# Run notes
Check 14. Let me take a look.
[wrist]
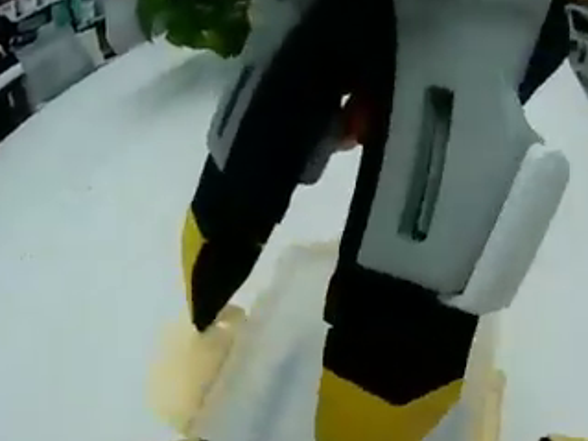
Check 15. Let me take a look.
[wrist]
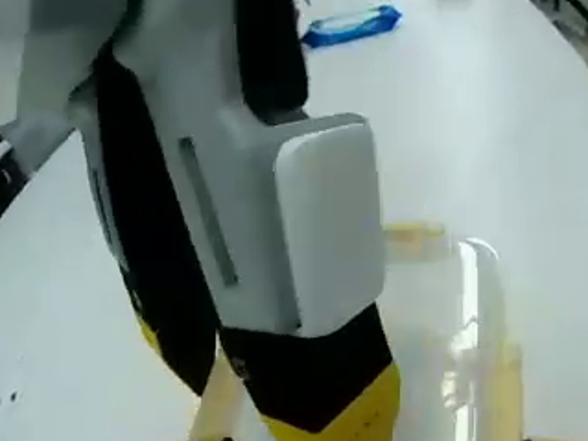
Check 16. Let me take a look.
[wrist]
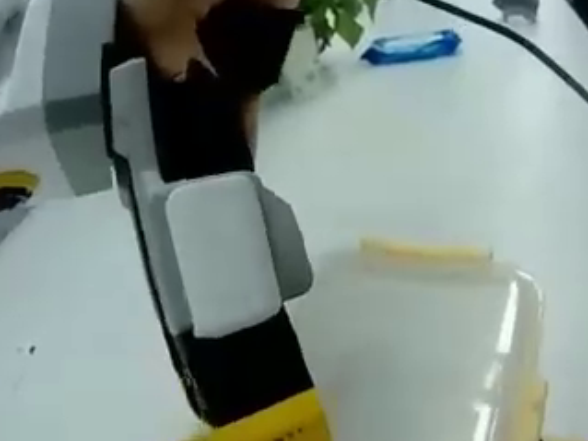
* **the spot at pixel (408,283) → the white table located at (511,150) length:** 185 millimetres
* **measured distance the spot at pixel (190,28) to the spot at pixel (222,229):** 64 millimetres
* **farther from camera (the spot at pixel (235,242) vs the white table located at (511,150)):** The white table located at (511,150)
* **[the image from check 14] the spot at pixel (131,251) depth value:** 331 millimetres
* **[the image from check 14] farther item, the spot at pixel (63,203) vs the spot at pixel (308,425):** The spot at pixel (63,203)
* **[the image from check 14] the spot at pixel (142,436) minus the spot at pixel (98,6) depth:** -3344 millimetres
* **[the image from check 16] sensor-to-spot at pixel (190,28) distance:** 100 millimetres
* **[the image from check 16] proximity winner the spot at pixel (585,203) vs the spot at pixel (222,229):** The spot at pixel (222,229)
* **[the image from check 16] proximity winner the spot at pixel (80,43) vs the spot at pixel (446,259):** The spot at pixel (80,43)
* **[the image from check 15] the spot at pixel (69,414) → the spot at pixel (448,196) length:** 354 millimetres
